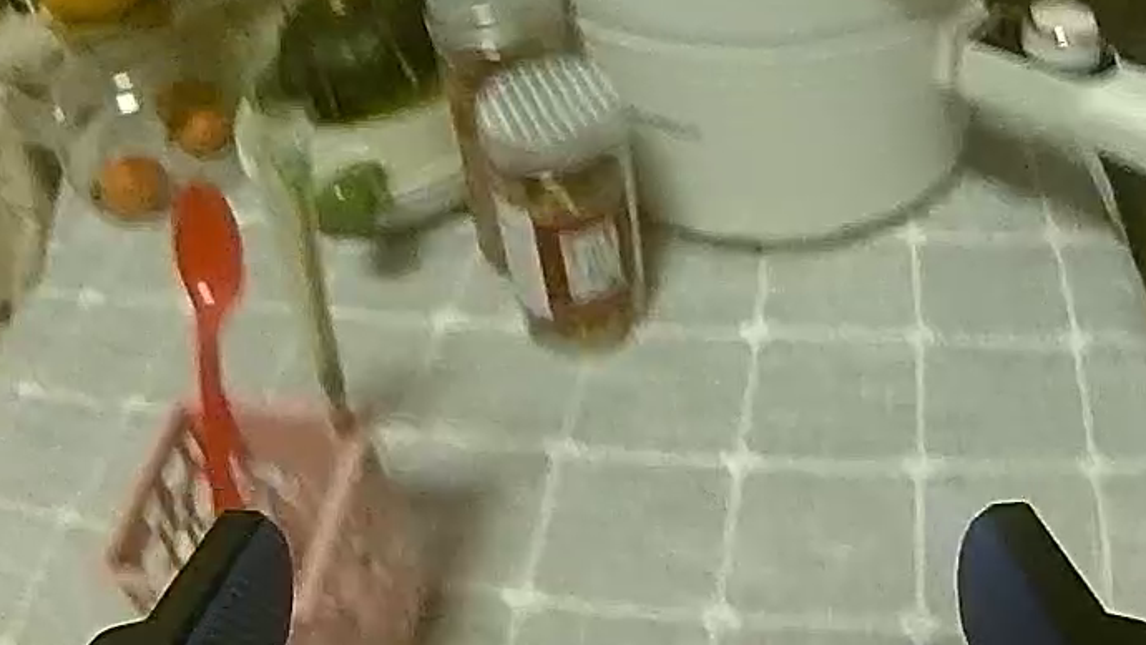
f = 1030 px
Is the jar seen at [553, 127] more than 0.09 m wide from edge to edge? Format: JSON
Answer:
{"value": false}
To end up at the pink basket seen at [359, 585], should the jar be nudged left or right? Format: JSON
Answer:
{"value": "left"}
Up or down in the image: which way must the jar move to reach the pink basket seen at [359, 585]? Format: JSON
Answer:
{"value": "down"}
